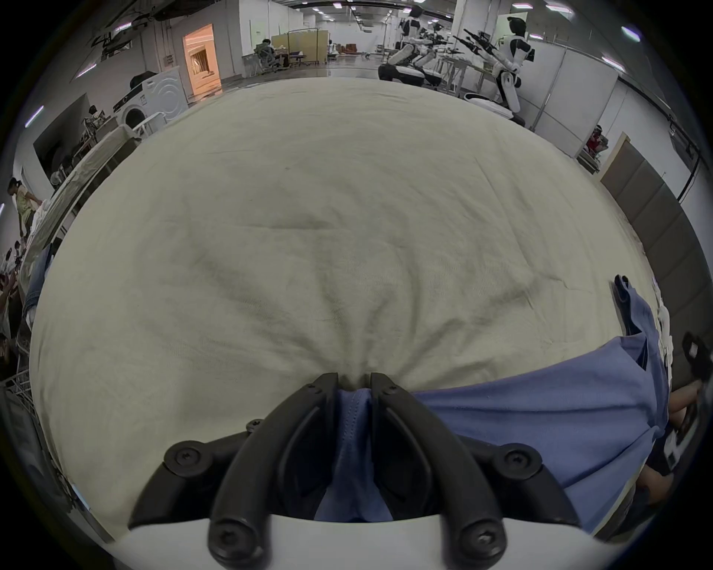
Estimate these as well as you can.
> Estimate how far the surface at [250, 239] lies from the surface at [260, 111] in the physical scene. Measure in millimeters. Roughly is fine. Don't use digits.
Three hundred thirty-nine millimetres
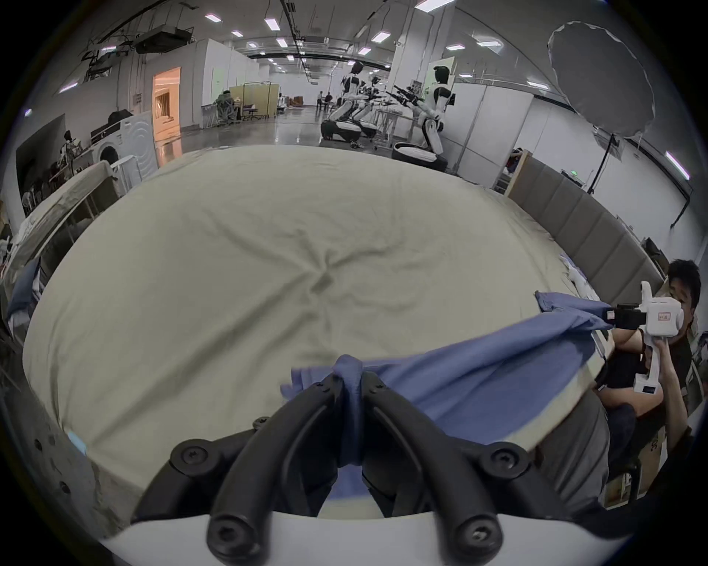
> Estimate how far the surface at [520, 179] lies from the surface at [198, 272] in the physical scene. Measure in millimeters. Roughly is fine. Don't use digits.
One thousand six hundred thirty-three millimetres
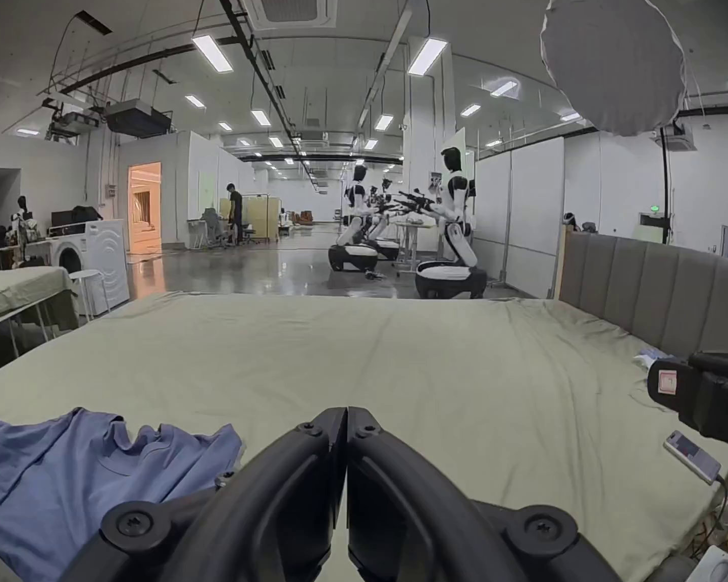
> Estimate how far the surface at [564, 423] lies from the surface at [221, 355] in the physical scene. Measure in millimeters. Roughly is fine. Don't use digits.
Seven hundred twenty-eight millimetres
